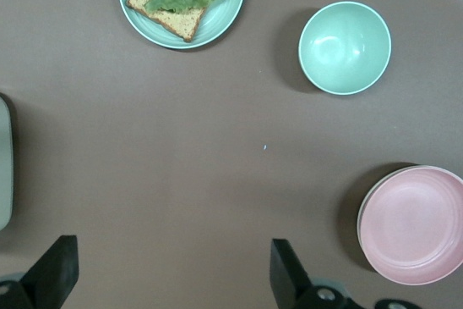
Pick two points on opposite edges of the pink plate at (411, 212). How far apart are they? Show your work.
Physical span ≈ 19.4 cm
Edge pixels: (410, 168), (410, 284)
Span in the image = 284 - 168 = 116 px
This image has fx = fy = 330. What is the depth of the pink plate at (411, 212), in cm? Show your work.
Depth = focal length · physical span / span in the image = 330 · 19.4 / 116 = 55.2 cm
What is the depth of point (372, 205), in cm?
53.2
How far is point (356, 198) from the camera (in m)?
0.56
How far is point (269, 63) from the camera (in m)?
0.54
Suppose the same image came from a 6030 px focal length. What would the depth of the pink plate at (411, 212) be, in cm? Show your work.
Depth = focal length · physical span / span in the image = 6030 · 19.4 / 116 = 1008.5 cm
